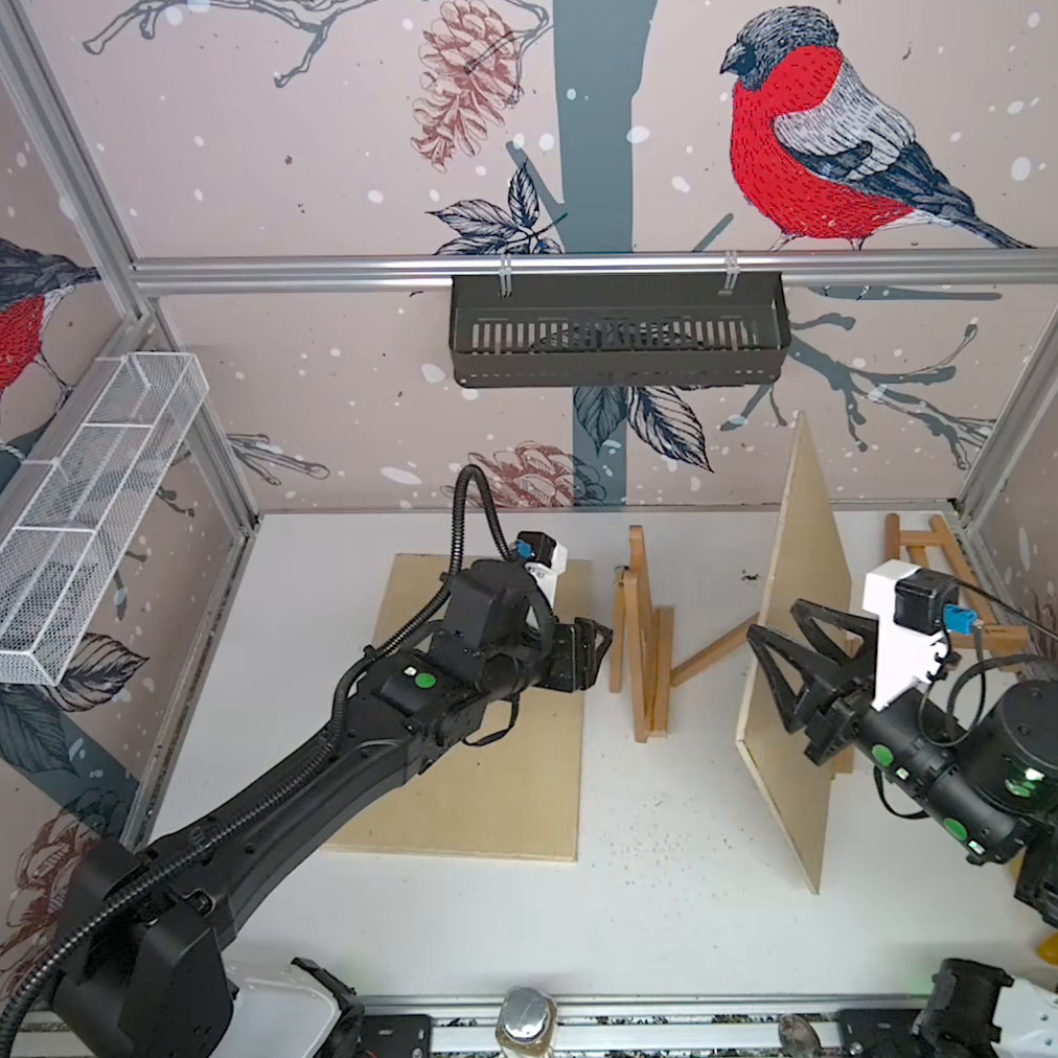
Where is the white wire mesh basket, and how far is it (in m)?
(21, 619), 0.711 m
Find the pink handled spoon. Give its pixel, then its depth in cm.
(796, 1033), 77.3 cm
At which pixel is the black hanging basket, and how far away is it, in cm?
(691, 329), 95.4 cm
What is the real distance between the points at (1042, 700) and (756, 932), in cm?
53.2
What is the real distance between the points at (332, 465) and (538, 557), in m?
0.64
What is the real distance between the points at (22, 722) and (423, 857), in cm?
44.5
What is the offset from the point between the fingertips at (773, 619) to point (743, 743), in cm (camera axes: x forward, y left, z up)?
5.0, 1.1, -10.5
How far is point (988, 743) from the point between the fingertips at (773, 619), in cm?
18.3
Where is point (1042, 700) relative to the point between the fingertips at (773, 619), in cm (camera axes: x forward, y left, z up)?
-15.9, -10.5, -3.6
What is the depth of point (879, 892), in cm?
84.7
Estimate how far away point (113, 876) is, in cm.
42.1
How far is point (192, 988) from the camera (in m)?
0.41
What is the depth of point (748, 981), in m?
0.80
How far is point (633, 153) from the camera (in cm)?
87.7
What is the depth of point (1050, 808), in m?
0.43
